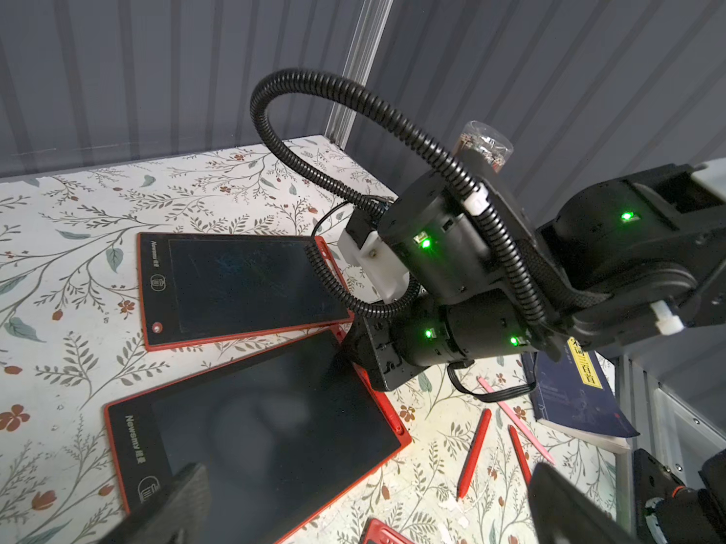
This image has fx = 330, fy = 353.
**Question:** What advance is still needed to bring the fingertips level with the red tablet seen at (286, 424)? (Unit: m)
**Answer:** 0.148

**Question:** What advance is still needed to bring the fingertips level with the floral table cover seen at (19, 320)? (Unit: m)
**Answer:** 0.163

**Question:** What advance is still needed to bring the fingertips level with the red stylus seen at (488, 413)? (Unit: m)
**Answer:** 0.222

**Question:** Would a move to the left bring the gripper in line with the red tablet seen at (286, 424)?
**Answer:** yep

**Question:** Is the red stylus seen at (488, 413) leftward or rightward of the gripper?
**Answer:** right

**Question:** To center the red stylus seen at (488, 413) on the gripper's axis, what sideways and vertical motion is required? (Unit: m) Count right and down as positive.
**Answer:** [0.144, 0.206]

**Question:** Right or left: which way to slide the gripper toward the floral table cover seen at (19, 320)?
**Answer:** left

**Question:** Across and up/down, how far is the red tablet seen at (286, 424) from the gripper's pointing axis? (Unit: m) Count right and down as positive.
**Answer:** [-0.070, 0.141]

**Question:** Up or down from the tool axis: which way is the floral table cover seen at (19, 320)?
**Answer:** down

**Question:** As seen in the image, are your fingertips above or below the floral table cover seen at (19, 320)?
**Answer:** below

